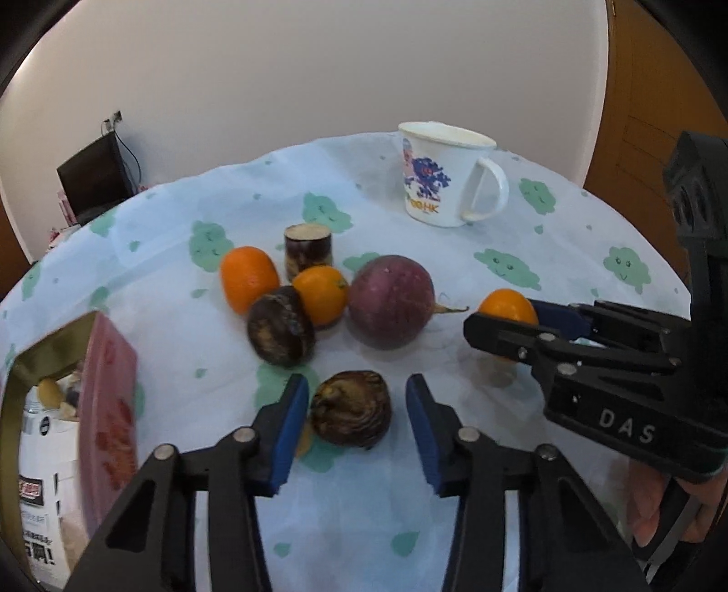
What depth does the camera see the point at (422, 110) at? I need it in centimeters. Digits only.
90.0
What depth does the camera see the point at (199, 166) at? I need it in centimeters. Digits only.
110.3
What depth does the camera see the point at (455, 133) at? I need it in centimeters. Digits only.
24.0
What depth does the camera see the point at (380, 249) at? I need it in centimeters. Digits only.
23.7
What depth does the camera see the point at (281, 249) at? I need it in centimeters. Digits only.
24.0
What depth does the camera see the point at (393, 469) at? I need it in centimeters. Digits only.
11.7
